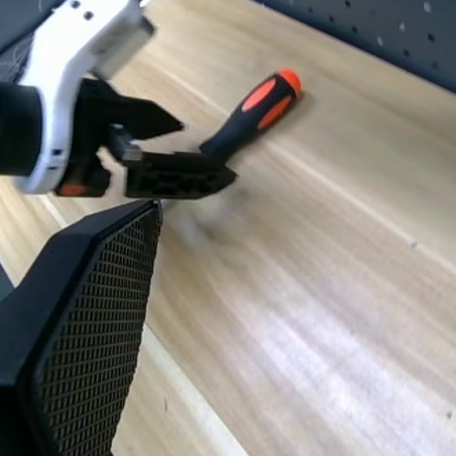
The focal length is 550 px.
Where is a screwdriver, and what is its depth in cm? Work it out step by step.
Pixel: (272, 97)
Edges: (240, 104), (265, 129)
Apparent size = √((265 − 240)² + (129 − 104)²) = 35 px
Physical size ≈ 2.5 cm
Depth = focal length × physical size ÷ apparent size = 550 × 2.5 ÷ 35 = 39.3 cm
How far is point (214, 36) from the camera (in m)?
0.471
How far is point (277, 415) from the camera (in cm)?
27.1
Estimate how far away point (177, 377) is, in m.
0.298
